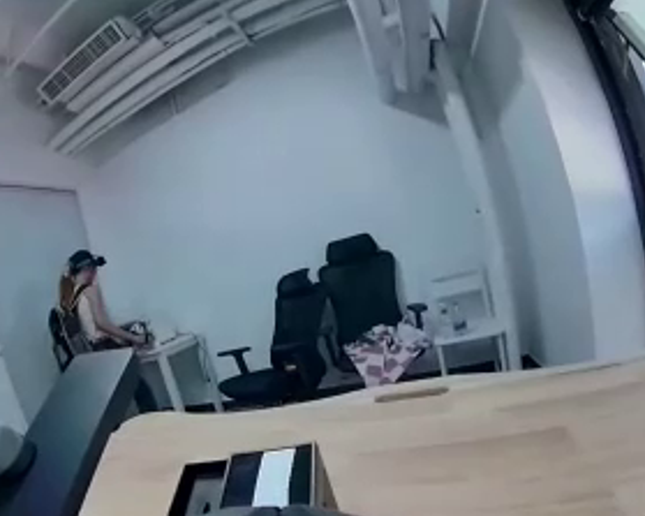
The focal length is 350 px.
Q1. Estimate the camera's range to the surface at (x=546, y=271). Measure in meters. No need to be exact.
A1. Roughly 1.67 meters.

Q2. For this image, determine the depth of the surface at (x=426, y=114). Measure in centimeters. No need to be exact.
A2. The surface at (x=426, y=114) sits about 241 centimeters away.

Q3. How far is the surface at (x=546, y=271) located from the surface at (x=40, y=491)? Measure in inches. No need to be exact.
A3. Best guess: 79 inches.

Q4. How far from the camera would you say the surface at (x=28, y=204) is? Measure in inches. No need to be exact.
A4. I'd estimate 97 inches.

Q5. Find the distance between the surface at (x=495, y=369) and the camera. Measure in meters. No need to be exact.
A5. About 2.23 meters.

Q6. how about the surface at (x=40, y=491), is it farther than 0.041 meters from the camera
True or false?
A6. true

